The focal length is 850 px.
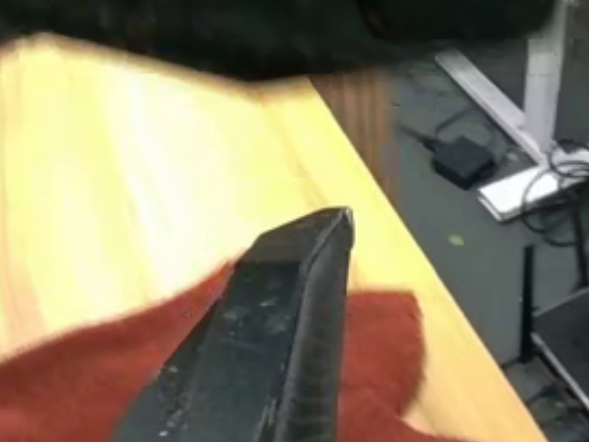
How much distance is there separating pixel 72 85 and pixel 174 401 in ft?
1.33

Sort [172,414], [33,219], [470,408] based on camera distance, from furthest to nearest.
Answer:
[33,219] > [470,408] > [172,414]

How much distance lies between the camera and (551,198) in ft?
3.91

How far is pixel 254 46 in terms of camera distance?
85mm

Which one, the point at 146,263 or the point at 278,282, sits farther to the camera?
the point at 146,263

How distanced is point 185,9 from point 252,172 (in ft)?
1.01

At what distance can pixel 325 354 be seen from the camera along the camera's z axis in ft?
0.27

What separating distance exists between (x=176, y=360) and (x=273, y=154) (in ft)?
1.07

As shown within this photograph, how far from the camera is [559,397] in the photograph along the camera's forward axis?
3.301 ft

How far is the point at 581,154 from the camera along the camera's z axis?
4.024ft

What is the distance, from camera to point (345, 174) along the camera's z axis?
0.39m

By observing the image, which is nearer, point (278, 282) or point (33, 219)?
point (278, 282)

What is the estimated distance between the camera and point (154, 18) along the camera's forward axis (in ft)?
0.28

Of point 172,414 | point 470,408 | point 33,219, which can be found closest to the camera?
point 172,414

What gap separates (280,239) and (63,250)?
295mm

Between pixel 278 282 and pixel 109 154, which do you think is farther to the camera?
pixel 109 154

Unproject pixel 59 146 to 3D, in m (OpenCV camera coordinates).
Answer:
(-0.109, -0.036, 0.420)

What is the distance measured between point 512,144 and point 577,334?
0.39 metres

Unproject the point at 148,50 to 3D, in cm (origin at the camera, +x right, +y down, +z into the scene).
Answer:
(-1.5, -1.7, 8.8)

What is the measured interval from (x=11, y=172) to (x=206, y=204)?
9.6cm

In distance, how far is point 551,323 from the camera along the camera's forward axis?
103.3 centimetres

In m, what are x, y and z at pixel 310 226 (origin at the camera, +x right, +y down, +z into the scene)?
(0.002, 0.001, 0.095)

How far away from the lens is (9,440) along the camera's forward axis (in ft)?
0.95
